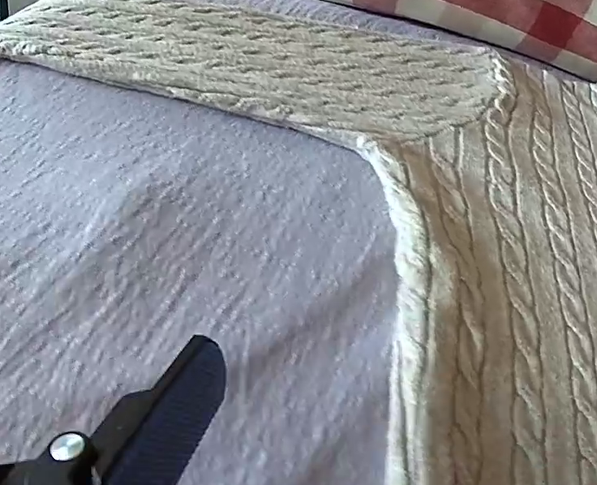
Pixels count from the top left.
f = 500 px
**Question:** The spot at (434, 435) is how far from the camera?
**Answer:** 13.6 cm

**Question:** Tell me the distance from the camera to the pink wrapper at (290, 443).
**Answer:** pink wrapper not visible

